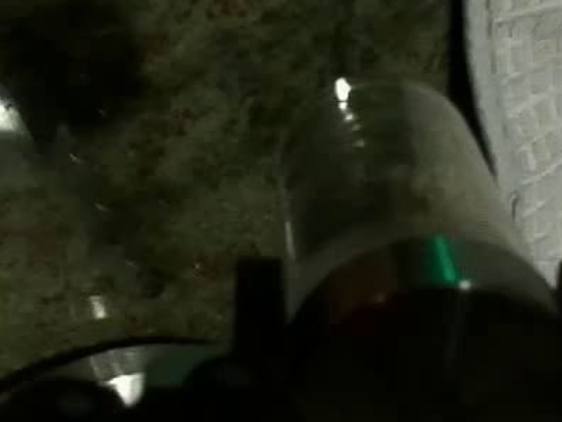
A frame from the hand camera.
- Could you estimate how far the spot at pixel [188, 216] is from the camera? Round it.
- Roughly 38 cm
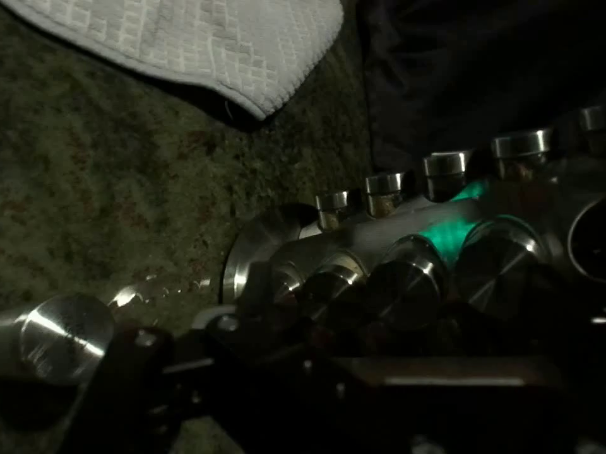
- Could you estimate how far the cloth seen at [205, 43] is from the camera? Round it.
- Roughly 44 cm
